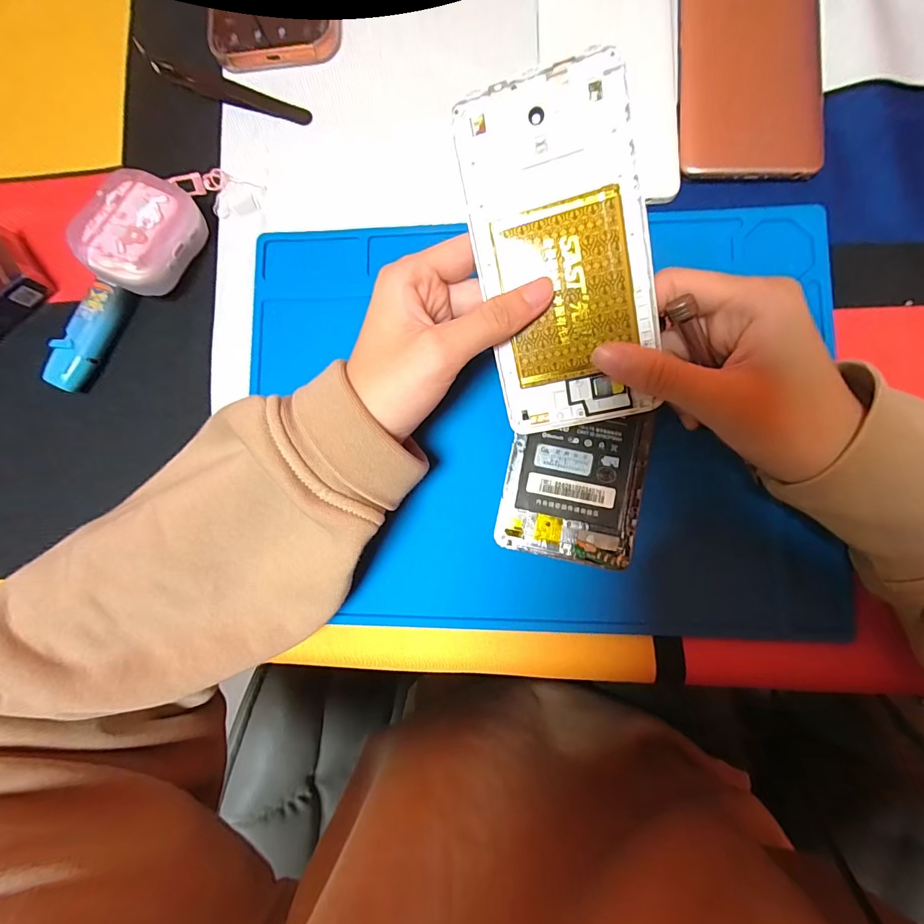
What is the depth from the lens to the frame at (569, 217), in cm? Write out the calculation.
Opposite edges: (535, 70), (594, 423)
Physical size across the view ≈ 15.7 cm
Size in the image = √((594 − 535)² + (423 − 70)²) = 358 px
Focal length ≈ 420 px
Distance = focal length × physical size / size in the image = 420 × 15.7 / 358 = 18.4 cm
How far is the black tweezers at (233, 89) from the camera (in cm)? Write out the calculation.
Opposite edges: (135, 49), (311, 122)
Physical size across the view ≈ 12.0 cm
Size in the image = √((311 − 135)² + (122 − 49)²) = 191 px
Distance = focal length × physical size / size in the image = 420 × 12.0 / 191 = 26.4 cm
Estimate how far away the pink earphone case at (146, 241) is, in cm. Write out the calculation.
Opposite edges: (177, 184), (98, 280)
Physical size across the view ≈ 7.2 cm
Size in the image = √((177 − 98)² + (280 − 184)²) = 124 px
Distance = focal length × physical size / size in the image = 420 × 7.2 / 124 = 24.4 cm
